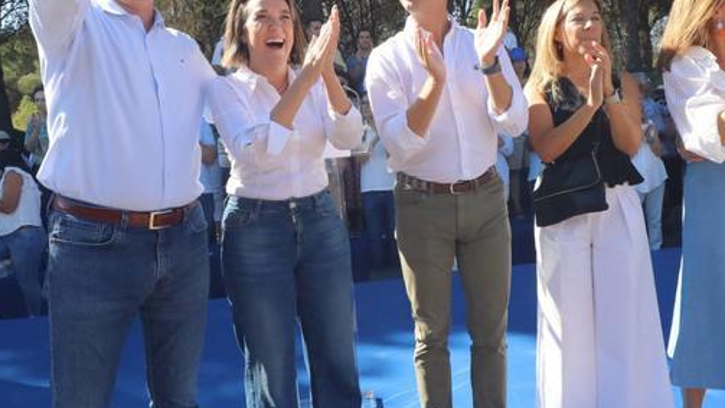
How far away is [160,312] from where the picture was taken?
2.15 m

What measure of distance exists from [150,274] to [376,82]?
1037 millimetres

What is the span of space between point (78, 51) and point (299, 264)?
89 centimetres

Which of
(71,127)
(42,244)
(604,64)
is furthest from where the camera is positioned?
(42,244)

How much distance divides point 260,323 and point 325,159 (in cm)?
56

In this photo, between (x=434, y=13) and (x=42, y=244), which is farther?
(x=42, y=244)

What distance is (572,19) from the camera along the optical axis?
2551 mm

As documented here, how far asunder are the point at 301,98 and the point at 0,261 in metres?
4.54

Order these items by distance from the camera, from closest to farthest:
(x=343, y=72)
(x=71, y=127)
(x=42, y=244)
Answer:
1. (x=71, y=127)
2. (x=42, y=244)
3. (x=343, y=72)

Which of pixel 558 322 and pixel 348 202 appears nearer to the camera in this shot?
pixel 558 322

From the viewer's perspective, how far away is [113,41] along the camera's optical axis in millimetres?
1978

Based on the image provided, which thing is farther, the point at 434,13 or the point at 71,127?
the point at 434,13

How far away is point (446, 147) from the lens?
8.35 feet

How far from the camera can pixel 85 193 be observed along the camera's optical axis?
76.5 inches

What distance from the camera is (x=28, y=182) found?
5.35 m

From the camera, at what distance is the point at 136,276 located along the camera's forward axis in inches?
79.5

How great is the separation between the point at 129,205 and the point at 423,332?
113 centimetres

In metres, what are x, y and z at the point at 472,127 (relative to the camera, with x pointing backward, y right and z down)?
(-2.58, 0.38, -0.27)

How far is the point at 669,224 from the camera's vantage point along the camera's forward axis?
7252 millimetres

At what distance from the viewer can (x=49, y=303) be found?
2034 millimetres

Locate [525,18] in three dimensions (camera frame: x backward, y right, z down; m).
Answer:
(-15.08, 3.37, -3.85)

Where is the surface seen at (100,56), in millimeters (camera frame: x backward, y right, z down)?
(-1953, -674, -381)

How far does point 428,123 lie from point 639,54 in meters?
9.73
